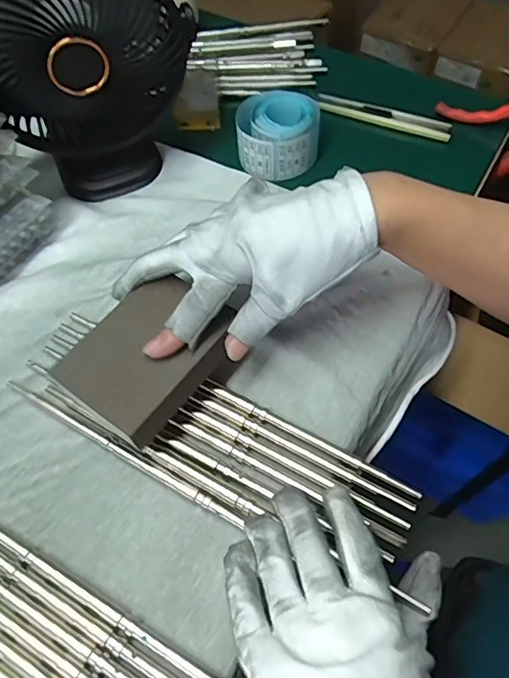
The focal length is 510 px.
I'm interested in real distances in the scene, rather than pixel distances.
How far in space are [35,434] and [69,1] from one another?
0.932ft

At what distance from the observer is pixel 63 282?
0.39 m

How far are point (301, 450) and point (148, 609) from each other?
0.12 metres

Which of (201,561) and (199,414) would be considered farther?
(199,414)

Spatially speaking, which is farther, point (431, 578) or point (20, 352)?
point (20, 352)

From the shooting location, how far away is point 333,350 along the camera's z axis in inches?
13.85

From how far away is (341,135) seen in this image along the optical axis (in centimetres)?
48.7

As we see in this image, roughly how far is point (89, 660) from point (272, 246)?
0.764 ft

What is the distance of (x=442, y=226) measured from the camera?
0.27 metres

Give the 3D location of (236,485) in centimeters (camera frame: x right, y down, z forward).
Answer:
(-1.1, 8.6, 30.2)

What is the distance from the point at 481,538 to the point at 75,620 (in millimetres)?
893

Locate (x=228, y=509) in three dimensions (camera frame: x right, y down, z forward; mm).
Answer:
(-15, 98, 294)

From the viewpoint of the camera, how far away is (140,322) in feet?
1.01

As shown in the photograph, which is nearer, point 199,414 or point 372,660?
point 372,660

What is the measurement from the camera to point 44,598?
27.6cm

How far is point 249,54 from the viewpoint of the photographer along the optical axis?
0.51 metres

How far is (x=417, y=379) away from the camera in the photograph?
397 millimetres

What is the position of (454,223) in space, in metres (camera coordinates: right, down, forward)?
(0.107, -0.062, 0.275)

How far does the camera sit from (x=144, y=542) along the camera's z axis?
29.5 centimetres

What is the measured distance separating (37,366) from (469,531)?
0.90 meters

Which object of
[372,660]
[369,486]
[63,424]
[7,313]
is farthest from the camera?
[7,313]

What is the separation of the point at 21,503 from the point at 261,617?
0.16 meters

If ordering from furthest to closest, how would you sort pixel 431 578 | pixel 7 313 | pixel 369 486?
pixel 7 313 > pixel 369 486 > pixel 431 578
